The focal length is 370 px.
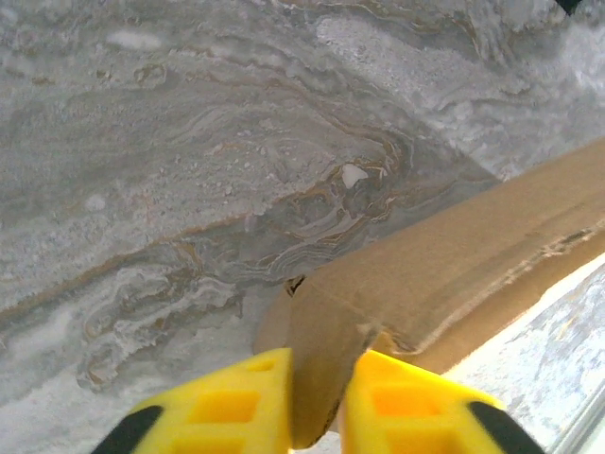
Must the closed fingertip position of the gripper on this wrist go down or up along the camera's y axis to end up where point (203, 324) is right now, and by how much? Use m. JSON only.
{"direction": "down", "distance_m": 0.028}

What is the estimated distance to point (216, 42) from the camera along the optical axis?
0.268 meters

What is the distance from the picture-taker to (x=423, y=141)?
1.038 ft

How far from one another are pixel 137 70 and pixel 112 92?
0.88 inches

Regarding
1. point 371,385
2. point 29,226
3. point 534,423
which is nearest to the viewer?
point 371,385

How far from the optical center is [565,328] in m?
0.343

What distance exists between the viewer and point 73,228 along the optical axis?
223 mm

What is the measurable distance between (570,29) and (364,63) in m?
0.269

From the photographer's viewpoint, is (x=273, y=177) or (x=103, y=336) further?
(x=273, y=177)

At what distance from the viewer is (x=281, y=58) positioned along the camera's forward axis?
0.283 m

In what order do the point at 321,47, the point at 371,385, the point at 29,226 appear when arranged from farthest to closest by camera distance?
the point at 321,47
the point at 29,226
the point at 371,385

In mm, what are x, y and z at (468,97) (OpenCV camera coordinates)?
(149, -120, 340)

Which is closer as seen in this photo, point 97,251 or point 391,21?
point 97,251

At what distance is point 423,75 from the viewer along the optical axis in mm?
326

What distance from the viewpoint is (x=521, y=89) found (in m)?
0.364

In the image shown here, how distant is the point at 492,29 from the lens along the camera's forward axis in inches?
14.24

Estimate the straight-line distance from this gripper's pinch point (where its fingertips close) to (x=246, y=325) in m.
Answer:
0.165

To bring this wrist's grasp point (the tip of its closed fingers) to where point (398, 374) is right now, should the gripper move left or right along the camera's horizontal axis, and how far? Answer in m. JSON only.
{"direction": "right", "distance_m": 0.017}

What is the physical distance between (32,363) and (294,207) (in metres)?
0.184

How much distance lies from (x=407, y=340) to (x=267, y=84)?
0.784 ft

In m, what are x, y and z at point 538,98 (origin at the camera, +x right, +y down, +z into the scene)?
(0.233, -0.130, 0.370)

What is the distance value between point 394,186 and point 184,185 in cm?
16.2

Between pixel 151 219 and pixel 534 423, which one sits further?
pixel 534 423

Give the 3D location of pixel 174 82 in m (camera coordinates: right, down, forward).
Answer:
(-0.092, -0.100, 0.254)

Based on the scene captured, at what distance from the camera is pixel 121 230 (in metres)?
0.232

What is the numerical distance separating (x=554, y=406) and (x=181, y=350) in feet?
1.066

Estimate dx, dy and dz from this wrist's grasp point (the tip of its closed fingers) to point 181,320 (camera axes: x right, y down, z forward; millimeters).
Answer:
(-82, 24, 144)
